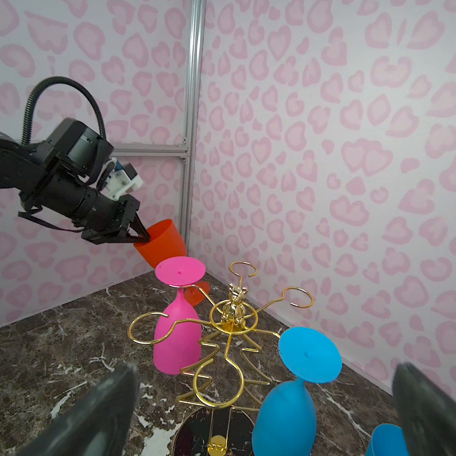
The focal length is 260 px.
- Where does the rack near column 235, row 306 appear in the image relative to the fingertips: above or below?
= Above.
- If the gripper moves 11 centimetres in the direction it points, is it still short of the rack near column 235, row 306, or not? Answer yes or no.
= Yes.
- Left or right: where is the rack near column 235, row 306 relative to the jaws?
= left
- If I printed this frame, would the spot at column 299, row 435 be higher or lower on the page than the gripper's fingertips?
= Lower.
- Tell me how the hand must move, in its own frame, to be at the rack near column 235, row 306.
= 3.4 centimetres to the left, 16.2 centimetres down, 21.3 centimetres forward.
